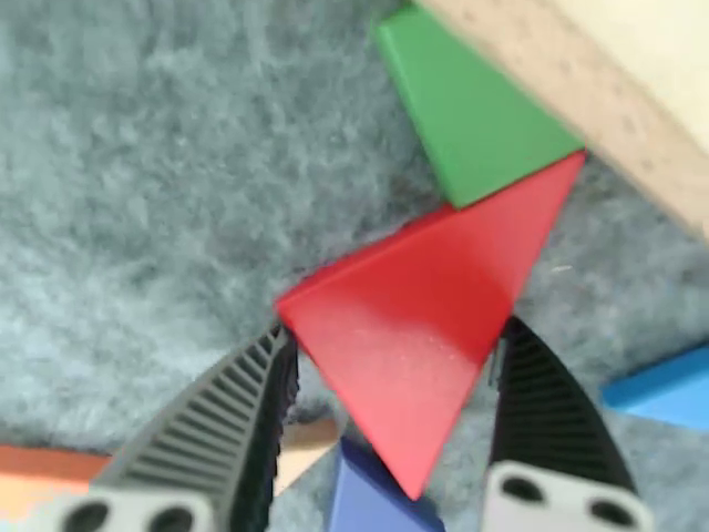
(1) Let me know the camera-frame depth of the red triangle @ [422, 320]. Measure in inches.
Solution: It's roughly 4.2 inches from the lens.
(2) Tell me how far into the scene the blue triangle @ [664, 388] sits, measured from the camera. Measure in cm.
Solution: Somewhere near 11.7 centimetres.
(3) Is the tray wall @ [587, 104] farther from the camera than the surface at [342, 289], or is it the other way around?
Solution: That would be the surface at [342, 289].
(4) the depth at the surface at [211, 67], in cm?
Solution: That's 9.1 centimetres.
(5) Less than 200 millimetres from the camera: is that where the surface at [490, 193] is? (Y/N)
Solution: Y
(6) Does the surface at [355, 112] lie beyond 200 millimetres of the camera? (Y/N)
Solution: N
